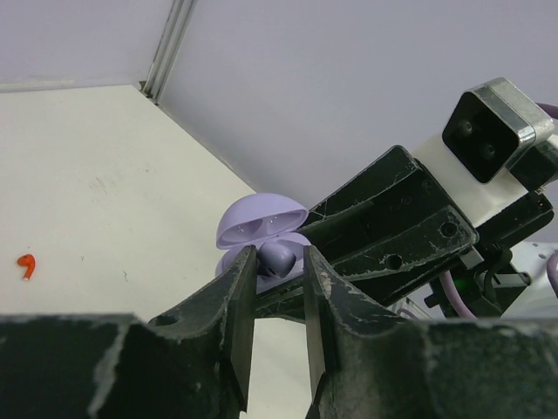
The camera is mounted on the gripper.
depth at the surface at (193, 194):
650 mm
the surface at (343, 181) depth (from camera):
748 mm
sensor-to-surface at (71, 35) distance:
605 mm
